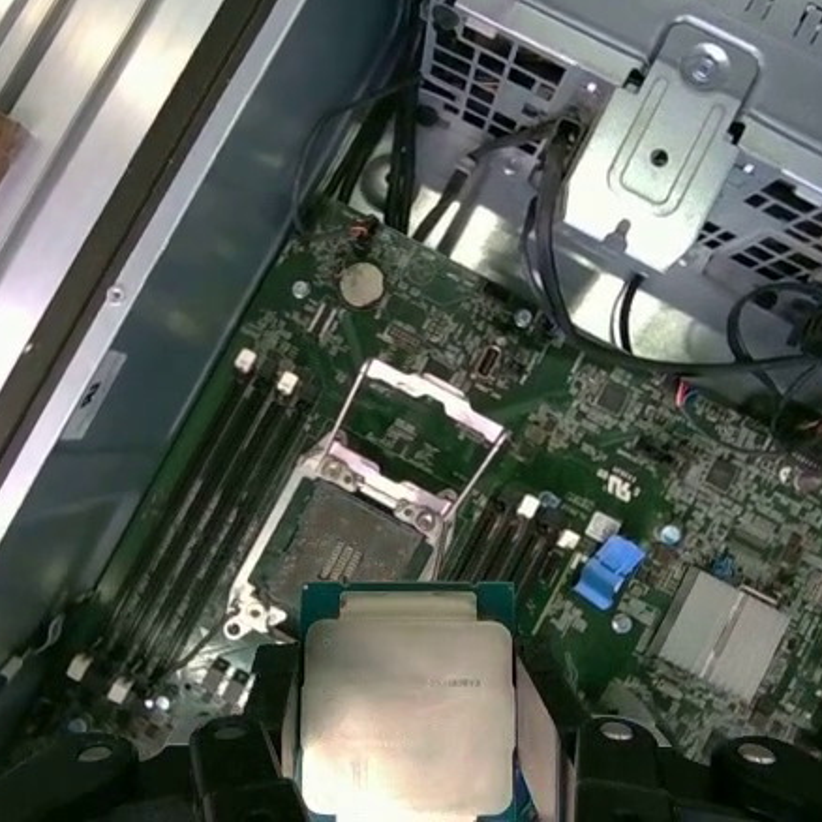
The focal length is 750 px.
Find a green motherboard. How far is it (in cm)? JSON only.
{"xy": [719, 639], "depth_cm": 31.3}
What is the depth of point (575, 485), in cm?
32.9
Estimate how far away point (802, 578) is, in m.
0.324
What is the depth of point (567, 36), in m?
0.261
